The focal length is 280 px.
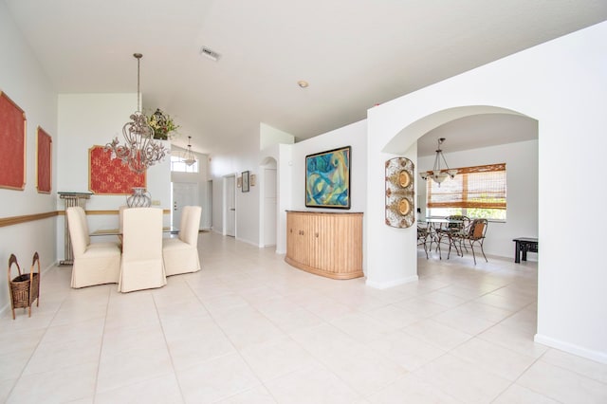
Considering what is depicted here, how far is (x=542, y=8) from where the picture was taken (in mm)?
2557

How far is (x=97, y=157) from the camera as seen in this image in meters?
5.21

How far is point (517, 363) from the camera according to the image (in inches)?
75.0

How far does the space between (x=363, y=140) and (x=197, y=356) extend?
347 cm

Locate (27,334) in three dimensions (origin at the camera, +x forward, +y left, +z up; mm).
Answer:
(2285, 2249, -1076)

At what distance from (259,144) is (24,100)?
4149 mm

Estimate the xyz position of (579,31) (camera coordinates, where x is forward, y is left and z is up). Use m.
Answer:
(1.98, -1.95, 1.20)

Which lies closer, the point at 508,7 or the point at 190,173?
the point at 508,7

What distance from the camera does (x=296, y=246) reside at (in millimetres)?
4746

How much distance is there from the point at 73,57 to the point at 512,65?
5.11 m

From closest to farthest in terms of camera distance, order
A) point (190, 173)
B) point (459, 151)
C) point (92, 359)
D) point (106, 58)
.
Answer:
1. point (92, 359)
2. point (106, 58)
3. point (459, 151)
4. point (190, 173)

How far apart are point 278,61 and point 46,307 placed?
13.4 ft

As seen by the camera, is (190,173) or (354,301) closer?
(354,301)

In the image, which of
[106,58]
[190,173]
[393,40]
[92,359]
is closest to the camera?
[92,359]

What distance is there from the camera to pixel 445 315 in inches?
108

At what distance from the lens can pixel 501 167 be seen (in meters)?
5.67

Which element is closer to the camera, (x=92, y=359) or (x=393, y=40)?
(x=92, y=359)

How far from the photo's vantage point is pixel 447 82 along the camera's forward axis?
2.71m

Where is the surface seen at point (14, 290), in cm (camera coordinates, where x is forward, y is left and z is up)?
(254, 261, -80)

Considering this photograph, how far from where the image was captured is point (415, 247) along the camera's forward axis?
4012mm

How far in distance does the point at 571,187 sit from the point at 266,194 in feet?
18.5

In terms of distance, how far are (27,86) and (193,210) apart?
2.41 metres

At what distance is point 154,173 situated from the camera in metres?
5.82
